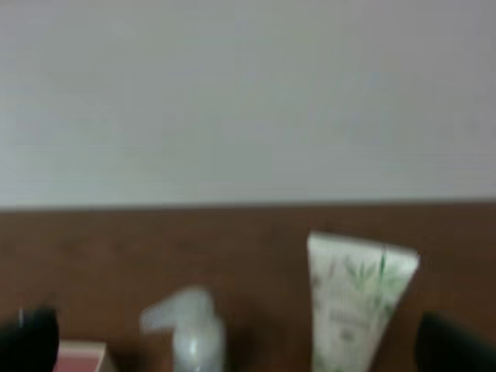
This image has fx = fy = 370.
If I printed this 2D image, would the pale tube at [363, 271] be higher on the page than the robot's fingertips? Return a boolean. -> True
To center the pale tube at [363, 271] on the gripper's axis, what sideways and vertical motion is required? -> 0.093 meters right, then 0.083 meters down
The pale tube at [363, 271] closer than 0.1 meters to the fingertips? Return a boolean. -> False
